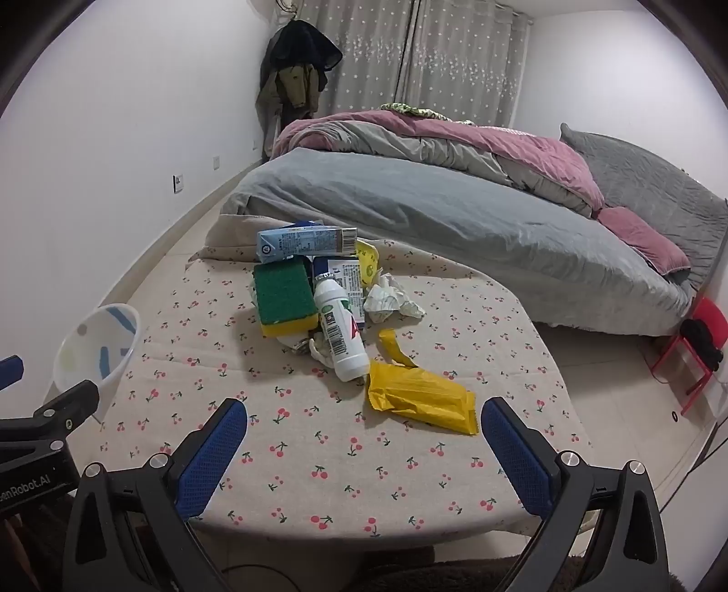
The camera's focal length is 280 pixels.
Does this frame include the white plastic bottle? Write 1 for yes and 0 for no. 1
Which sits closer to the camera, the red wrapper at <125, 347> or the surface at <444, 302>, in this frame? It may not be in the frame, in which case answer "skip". skip
Find the difference in distance from the camera, the surface at <403, 114> versus the surface at <474, 442>. Approx. 0.733 m
Report the depth value at the yellow wrapper at <421, 403>. It may not be in the frame, in which case answer "skip". Approx. 0.271 m
Which has more distance from the camera: the surface at <523, 117> or the green-and-yellow sponge? It may not be in the frame, in which case answer "skip". The surface at <523, 117>
Distance of the surface at <538, 472> from the lens? Approx. 0.061 m
